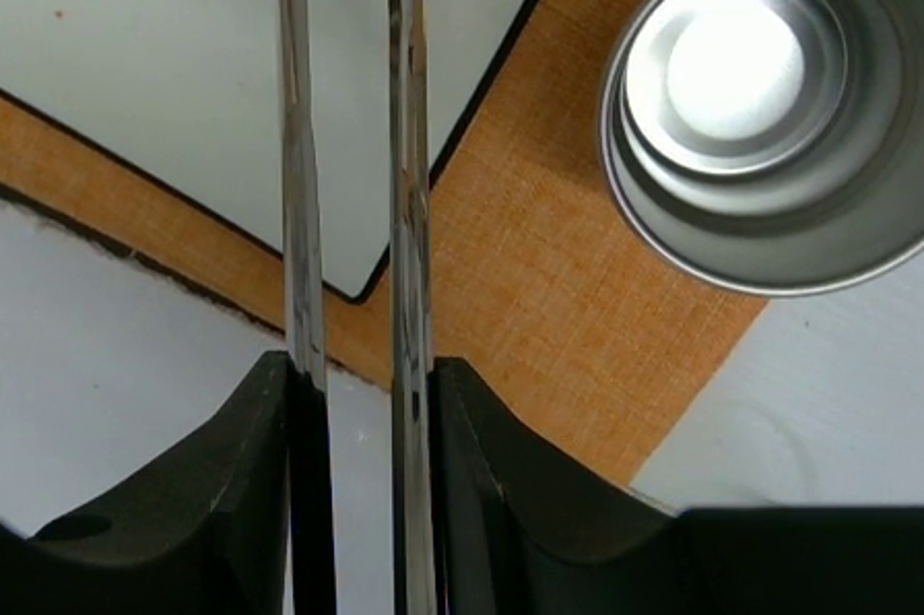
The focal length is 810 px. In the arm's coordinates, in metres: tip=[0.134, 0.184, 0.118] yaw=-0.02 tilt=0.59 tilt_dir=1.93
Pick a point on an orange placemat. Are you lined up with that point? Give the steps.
Orange placemat: at (592, 337)
Spot straight below the gripper: (455, 208)
Offset right in the image ≈ 0.045 m
Offset up in the image ≈ -0.040 m
Image right, in the arm's axes = (cos(yaw), sin(yaw)) = (cos(-0.02), sin(-0.02)) = (1.000, -0.020)
Image up, in the arm's axes = (-sin(yaw), cos(yaw)) = (0.020, 1.000)
Move = offset right × image right + offset up × image up = 0.045 × (1.000, -0.020) + (-0.040) × (0.020, 1.000) = (0.044, -0.041) m
New position = tip + move = (0.134, 0.184) + (0.044, -0.041) = (0.178, 0.143) m
Distance to move = √(0.044² + (-0.041)²) = 0.060 m
Lined up (within 0.02 m)? 0.060 ≥ 0.02, so no
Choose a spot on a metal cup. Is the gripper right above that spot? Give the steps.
Metal cup: at (807, 104)
Spot straight below the gripper: (455, 208)
Offset right in the image ≈ 0.098 m
Offset up in the image ≈ 0.036 m
Image right, in the arm's axes = (cos(yaw), sin(yaw)) = (cos(-0.02), sin(-0.02)) = (1.000, -0.020)
Image up, in the arm's axes = (-sin(yaw), cos(yaw)) = (0.020, 1.000)
Move = offset right × image right + offset up × image up = 0.098 × (1.000, -0.020) + 0.036 × (0.020, 1.000) = (0.099, 0.034) m
New position = tip + move = (0.134, 0.184) + (0.099, 0.034) = (0.233, 0.218) m
Distance to move = √(0.099² + 0.034²) = 0.105 m
Lined up (within 0.02 m)? 0.105 ≥ 0.02, so no
